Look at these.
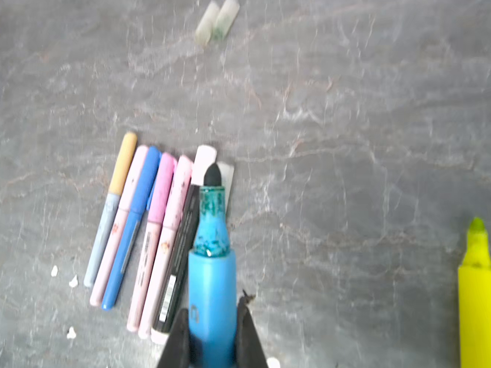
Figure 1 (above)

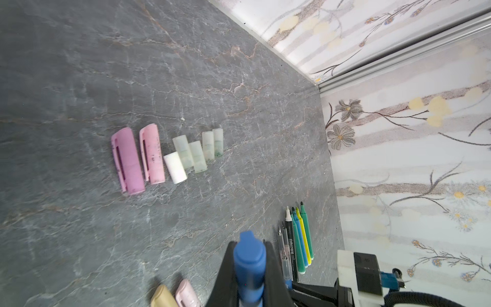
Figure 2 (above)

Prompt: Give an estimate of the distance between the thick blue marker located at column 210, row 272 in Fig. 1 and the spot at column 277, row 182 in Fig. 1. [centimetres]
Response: 13.2

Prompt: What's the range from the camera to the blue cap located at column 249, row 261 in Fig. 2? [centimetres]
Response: 6.0

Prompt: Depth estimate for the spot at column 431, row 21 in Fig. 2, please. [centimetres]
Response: 48.3

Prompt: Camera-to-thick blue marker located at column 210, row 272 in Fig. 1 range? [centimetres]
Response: 7.3

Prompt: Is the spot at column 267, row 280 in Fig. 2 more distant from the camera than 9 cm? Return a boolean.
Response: False

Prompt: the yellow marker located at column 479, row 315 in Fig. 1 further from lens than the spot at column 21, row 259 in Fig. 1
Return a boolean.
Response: False

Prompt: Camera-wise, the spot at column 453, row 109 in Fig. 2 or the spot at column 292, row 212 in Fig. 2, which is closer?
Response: spot at column 292, row 212 in Fig. 2

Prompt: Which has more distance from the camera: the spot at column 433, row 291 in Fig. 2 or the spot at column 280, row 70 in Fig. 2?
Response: spot at column 433, row 291 in Fig. 2

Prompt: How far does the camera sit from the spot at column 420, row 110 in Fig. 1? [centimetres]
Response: 18.7

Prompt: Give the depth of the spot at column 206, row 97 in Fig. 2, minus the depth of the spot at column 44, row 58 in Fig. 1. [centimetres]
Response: -7.8

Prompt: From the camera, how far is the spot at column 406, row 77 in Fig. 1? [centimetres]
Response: 19.5

